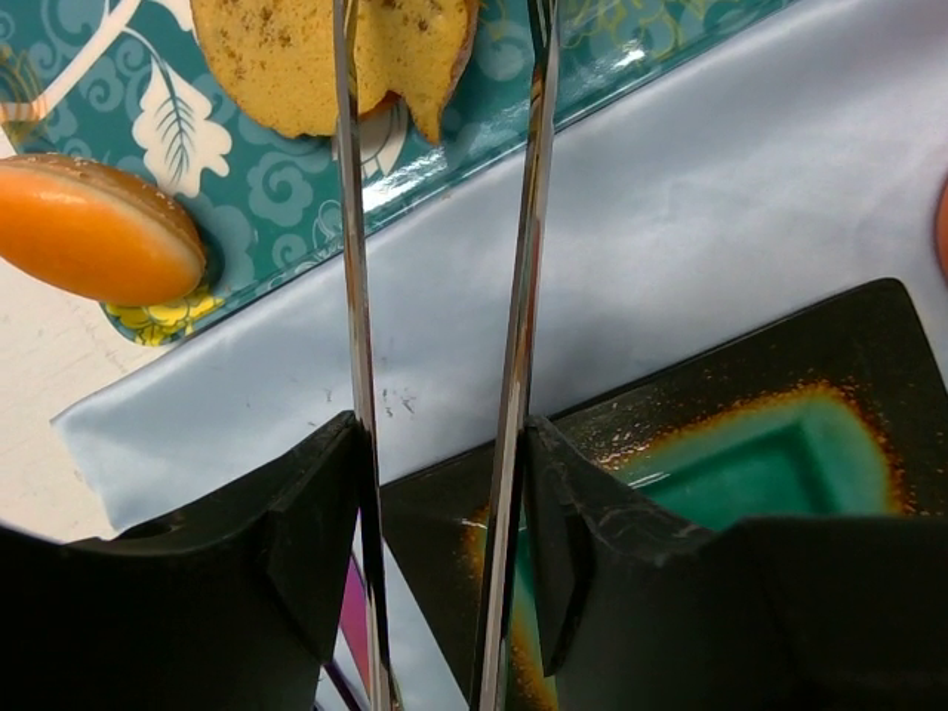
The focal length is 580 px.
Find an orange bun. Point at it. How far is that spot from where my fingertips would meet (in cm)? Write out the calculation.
Where the fingertips would meet: at (441, 426), depth ≈ 14.9 cm
Orange bun: at (86, 228), depth ≈ 20.7 cm
Forward = object depth - fingertip depth = 20.7 - 14.9 = 5.8 cm
Right of the fingertips ≈ -13.0 cm
Down from the fingertips ≈ -6.4 cm
Straight-line distance = √(forward² + right² + down²) = √(5.8² + (-13.0)² + (-6.4)²) = 15.6 cm
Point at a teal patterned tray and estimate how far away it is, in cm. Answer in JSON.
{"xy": [113, 70], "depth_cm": 24.4}
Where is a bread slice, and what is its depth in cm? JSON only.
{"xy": [268, 48], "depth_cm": 20.1}
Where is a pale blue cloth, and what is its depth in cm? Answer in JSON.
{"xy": [765, 181], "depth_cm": 20.9}
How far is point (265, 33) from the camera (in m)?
0.200
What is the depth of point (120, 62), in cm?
24.3
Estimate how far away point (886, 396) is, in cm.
20.1
